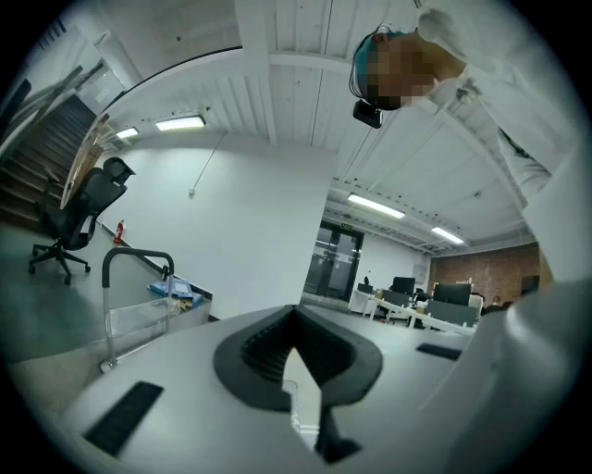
How far does the point at [416, 271] lie from the point of view of this shot? Round it. Tell me briefly.
That's 4.2 metres.
Can you tell how far the point at [228, 171] is from the camera? Round it. Tell me briefly.
It's about 1.8 metres away.
I'd like the distance from the camera to the point at [279, 185]. Round it. Tell me briefly.
About 1.8 metres from the camera.
How far back from the lens is the point at [193, 167]? Round it. Tell me briefly.
Approximately 1.8 metres.
Is the point at [230, 279] nearer than 0.8 metres to the camera or not?
no
How far off is the point at [404, 150] from whoever took this picture? Round it. Tell me briefly.
The depth is 1.4 metres.
